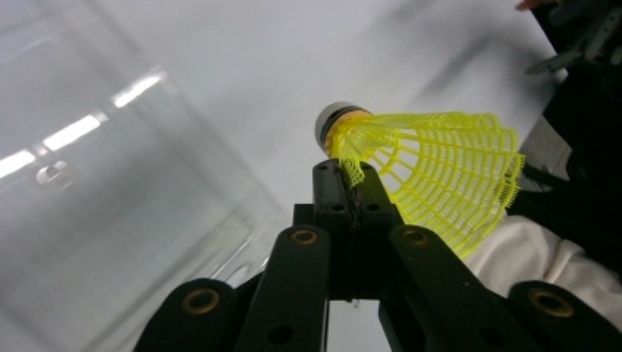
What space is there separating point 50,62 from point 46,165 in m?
0.074

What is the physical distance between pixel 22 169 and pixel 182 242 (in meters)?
0.112

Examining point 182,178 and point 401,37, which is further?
point 401,37

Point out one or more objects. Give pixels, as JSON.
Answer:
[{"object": "shuttlecock", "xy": [432, 179]}]

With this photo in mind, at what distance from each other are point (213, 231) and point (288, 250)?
0.643 feet

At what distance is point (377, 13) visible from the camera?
1.206ft

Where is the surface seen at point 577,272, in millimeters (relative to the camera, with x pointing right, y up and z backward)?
(354, -128, -416)

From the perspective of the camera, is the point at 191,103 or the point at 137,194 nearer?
the point at 137,194

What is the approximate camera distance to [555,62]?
0.972 ft

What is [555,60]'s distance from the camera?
0.296 meters

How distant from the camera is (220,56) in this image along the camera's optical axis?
0.277m

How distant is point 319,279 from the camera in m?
0.061

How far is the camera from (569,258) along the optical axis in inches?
16.90

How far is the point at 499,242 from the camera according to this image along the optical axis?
1.383 feet

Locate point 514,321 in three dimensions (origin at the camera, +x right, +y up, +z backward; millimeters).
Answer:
(33, -24, -51)

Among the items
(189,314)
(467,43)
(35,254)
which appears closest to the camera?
(189,314)

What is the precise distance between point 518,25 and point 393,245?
1.928 feet

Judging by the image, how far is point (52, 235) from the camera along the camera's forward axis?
0.206 m
